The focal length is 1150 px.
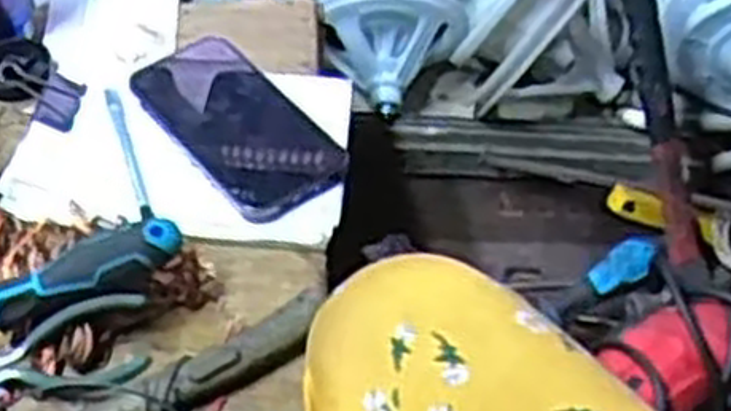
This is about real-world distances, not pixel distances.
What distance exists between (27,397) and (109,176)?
160 millimetres

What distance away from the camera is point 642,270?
908 mm

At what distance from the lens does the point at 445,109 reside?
1012 millimetres

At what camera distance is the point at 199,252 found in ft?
2.252

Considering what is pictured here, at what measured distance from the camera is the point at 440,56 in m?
1.017

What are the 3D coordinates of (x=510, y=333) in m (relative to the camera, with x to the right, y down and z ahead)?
(0.067, 0.060, 0.559)

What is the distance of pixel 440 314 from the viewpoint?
0.562 meters

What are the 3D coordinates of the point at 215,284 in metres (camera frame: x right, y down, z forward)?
(-0.088, 0.046, 0.677)

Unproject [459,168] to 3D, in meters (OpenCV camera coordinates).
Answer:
(0.077, -0.032, 0.975)

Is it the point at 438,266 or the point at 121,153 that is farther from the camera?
the point at 121,153

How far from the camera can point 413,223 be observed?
0.984 meters

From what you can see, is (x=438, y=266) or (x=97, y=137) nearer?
(x=438, y=266)

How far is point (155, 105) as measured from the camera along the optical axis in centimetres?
76.9

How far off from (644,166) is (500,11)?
17.5cm

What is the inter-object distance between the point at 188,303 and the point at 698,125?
0.465 metres

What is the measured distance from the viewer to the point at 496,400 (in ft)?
1.760

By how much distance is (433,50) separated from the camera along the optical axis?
39.65 inches

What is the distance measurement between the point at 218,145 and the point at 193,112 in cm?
3.7

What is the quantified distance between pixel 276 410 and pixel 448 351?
0.124m

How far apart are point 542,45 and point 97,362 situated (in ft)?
1.506
